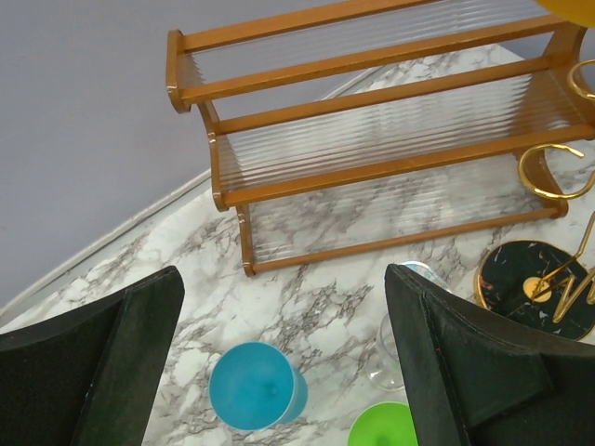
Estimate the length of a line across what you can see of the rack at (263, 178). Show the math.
Real span ≈ 48.7 cm
Edge pixels: (210, 153), (570, 90)
Span in the image = sqrt((570 - 210)^2 + (153 - 90)^2) = 365 px
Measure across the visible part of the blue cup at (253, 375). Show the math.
Real span ≈ 8.1 cm
Edge pixels: (245, 342), (267, 426)
Span in the image = sqrt((267 - 245)^2 + (426 - 342)^2) = 87 px
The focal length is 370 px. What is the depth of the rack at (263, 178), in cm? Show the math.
Depth = focal length * real span / span in the image = 370 * 48.7 / 365 = 49.4 cm
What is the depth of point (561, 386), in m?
0.05
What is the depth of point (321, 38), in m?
0.40
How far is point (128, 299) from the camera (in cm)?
10.3
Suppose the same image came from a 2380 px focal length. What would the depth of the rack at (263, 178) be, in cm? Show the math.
Depth = focal length * real span / span in the image = 2380 * 48.7 / 365 = 317.6 cm
